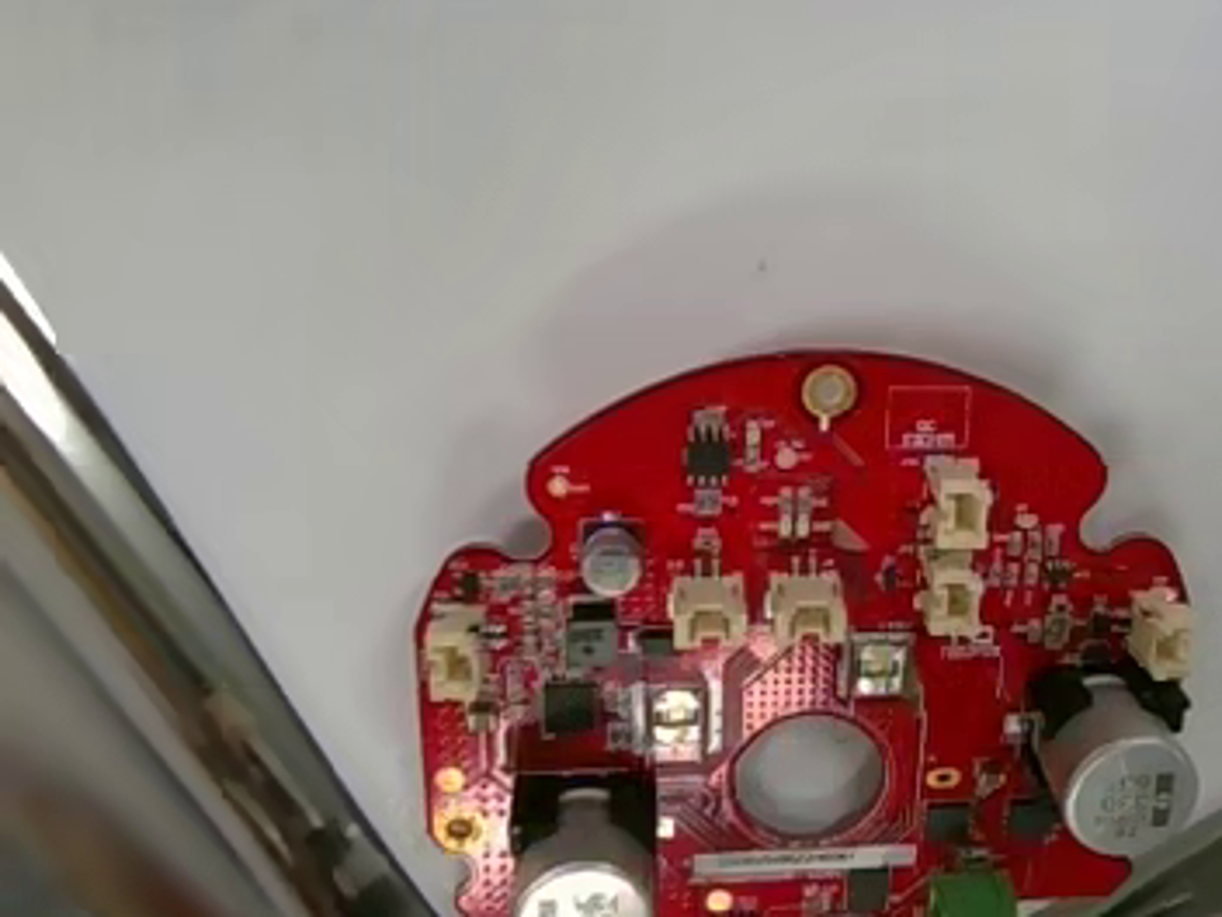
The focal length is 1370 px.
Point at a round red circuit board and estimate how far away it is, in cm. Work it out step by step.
Pixel: (713, 491)
Edge pixels: (425, 610), (1021, 729)
Apparent size = sqrt((1021 - 425)^2 + (729 - 610)^2) = 608 px
Real size: about 7.2 cm
Distance = focal length * real size / apparent size = 1370 * 7.2 / 608 = 16.2 cm
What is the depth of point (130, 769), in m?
0.151
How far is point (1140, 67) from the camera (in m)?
0.162
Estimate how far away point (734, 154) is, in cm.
15.9
